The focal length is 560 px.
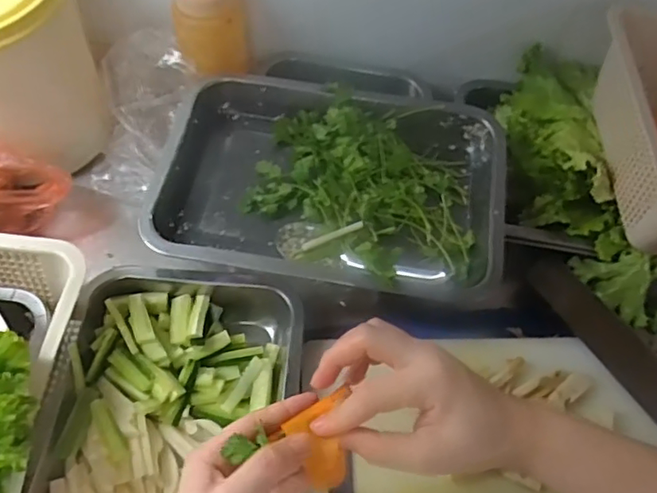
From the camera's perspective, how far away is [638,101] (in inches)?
18.04

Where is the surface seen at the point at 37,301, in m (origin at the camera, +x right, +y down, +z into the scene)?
(-0.247, 0.047, 0.473)

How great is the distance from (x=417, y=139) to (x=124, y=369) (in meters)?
0.358

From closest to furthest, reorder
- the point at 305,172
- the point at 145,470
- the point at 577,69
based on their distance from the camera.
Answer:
the point at 145,470
the point at 305,172
the point at 577,69

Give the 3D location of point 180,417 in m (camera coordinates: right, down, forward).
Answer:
(-0.120, 0.139, 0.450)

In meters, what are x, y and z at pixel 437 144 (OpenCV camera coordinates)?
(0.111, -0.104, 0.568)

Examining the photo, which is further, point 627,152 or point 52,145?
point 52,145

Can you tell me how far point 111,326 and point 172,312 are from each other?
5.0 cm

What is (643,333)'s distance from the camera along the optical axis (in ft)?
1.744

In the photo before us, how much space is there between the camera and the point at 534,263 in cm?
53.8

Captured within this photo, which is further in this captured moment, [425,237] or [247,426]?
[425,237]

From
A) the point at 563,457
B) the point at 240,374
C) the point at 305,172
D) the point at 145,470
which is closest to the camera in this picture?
the point at 563,457

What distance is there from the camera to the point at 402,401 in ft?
1.022

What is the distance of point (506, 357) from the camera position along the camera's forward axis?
1.622 ft

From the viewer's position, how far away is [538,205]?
538 millimetres

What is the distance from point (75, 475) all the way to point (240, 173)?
294 millimetres

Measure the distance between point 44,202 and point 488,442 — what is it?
1.435 feet

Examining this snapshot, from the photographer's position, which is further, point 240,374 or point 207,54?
point 207,54

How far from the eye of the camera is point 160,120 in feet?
1.820

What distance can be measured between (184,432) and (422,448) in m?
0.218

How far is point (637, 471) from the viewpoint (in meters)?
0.303

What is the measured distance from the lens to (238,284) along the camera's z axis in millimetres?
505

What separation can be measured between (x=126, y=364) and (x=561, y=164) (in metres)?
0.437
